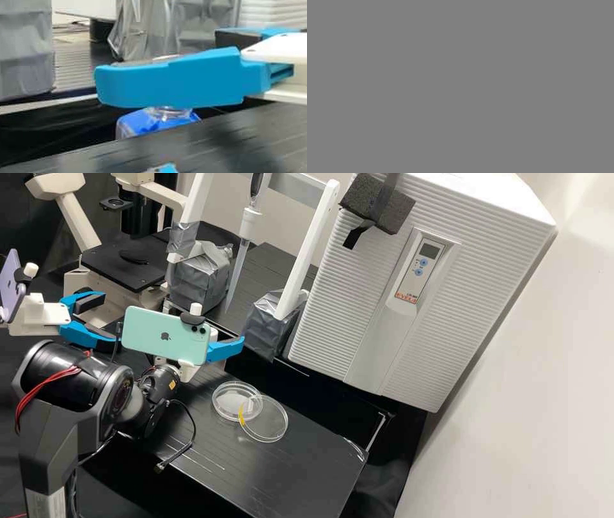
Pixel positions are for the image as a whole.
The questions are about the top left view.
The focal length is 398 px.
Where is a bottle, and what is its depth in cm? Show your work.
Pixel: (157, 122)
Endpoints: (116, 127), (193, 109)
Span in pixels = √((193 − 116)² + (127 − 109)²) = 79 px
Physical span ≈ 7.0 cm
Distance = focal length × physical span ÷ span in pixels = 398 × 7.0 ÷ 79 = 35.3 cm
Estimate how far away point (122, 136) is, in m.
0.36
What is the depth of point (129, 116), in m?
0.36
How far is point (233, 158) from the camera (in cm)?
25.5
